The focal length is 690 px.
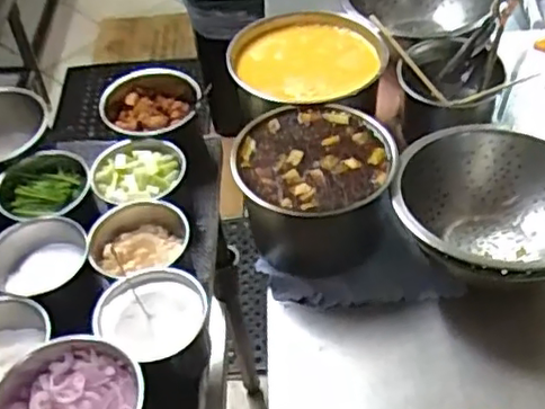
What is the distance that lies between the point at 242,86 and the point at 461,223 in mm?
311

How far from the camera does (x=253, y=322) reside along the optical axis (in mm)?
1750

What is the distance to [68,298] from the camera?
0.83m

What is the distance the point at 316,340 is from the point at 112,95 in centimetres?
52.0

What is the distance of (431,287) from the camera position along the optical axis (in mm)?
744

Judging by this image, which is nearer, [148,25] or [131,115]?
[131,115]

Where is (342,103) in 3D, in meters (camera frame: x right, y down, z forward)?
(0.082, -0.115, 0.808)

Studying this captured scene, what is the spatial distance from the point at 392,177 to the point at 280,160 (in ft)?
0.41

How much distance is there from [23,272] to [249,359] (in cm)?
79.4

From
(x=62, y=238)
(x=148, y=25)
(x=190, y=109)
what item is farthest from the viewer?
(x=148, y=25)

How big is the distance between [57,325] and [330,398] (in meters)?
0.35

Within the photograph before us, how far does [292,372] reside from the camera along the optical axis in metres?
0.71

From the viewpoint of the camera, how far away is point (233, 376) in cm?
161.3

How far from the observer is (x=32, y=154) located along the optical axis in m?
0.97

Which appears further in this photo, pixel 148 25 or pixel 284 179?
pixel 148 25

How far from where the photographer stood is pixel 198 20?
2014 millimetres

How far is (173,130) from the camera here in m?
0.97

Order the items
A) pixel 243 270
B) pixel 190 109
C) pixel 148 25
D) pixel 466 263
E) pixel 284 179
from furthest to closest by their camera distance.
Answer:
pixel 148 25, pixel 243 270, pixel 190 109, pixel 284 179, pixel 466 263

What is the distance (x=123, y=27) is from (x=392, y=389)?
85.94 inches

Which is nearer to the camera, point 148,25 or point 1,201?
point 1,201

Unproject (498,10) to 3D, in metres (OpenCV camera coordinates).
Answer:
(0.285, -0.242, 0.882)

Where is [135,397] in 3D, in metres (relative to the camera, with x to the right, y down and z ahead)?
(-0.143, 0.202, 0.719)

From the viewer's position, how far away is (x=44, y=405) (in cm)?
72.1
